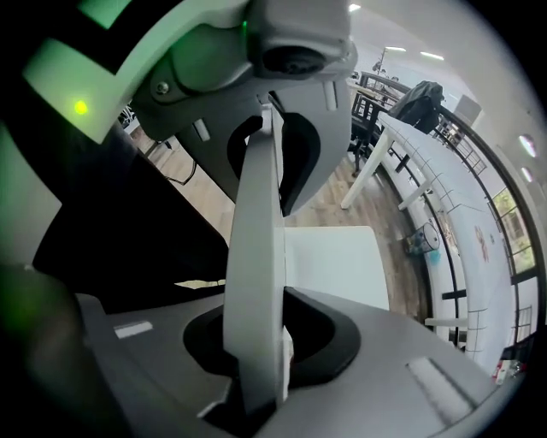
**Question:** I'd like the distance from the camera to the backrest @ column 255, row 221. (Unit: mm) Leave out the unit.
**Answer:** 59

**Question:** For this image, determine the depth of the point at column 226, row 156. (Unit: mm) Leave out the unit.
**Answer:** 68

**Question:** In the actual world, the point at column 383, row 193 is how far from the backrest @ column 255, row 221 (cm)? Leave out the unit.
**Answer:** 156.1

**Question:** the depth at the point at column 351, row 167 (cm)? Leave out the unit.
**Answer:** 124.9

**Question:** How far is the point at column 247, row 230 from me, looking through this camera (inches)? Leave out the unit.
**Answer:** 2.2

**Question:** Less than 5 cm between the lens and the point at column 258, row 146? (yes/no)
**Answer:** No

